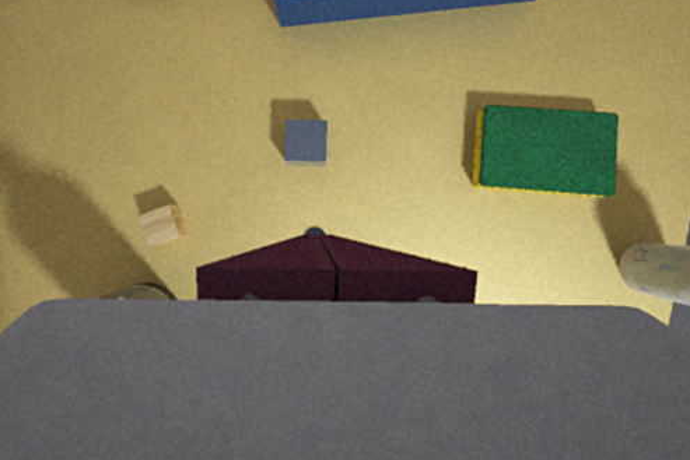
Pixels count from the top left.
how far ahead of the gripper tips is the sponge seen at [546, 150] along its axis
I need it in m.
0.223 m from the fingertips.
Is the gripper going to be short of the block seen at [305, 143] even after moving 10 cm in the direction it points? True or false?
True.
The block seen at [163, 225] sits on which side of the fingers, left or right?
Looks like left.
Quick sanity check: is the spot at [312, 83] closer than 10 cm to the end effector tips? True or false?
False.
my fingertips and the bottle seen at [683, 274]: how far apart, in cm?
About 30.8 cm straight-line.
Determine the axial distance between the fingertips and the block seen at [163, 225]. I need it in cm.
The block seen at [163, 225] is 22.8 cm ahead.
